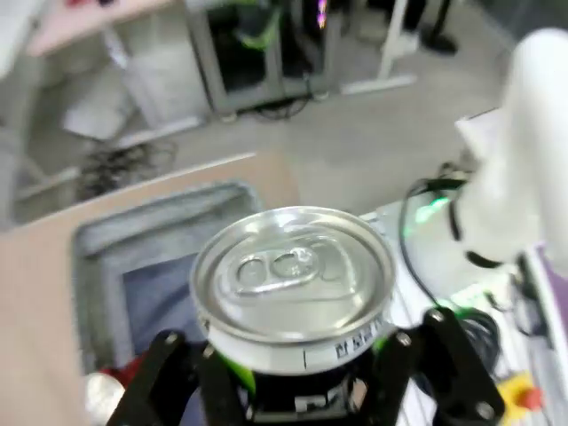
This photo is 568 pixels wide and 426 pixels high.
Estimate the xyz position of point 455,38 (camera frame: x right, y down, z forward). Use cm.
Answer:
(126.7, -133.3, 188.6)

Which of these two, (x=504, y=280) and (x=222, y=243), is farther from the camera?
(x=504, y=280)

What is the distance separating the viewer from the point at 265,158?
0.437m

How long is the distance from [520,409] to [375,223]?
411 mm

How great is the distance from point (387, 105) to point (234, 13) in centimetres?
92.7

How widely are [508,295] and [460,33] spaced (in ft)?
7.678

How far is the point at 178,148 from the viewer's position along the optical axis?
142.1 cm

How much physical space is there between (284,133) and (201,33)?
0.606 meters

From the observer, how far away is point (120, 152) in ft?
4.651

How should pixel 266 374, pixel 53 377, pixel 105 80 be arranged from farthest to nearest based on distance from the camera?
pixel 105 80 → pixel 53 377 → pixel 266 374

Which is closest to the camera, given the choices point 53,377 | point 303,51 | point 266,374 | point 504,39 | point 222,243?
point 266,374

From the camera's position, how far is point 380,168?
54.61 inches

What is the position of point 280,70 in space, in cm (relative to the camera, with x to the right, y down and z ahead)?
(-2.1, -65.2, 132.0)

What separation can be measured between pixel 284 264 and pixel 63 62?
2684mm

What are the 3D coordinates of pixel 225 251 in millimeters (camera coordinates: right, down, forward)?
(-21, 12, 114)

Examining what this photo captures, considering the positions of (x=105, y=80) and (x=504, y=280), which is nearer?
(x=504, y=280)

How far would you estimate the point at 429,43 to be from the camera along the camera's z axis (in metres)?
1.830

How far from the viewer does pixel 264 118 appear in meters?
1.499

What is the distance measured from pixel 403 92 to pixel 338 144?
22.28 inches

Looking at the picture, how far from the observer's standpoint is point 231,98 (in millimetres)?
1370

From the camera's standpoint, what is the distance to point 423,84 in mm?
1647

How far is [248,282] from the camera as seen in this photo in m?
0.104

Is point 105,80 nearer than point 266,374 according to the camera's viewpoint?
No
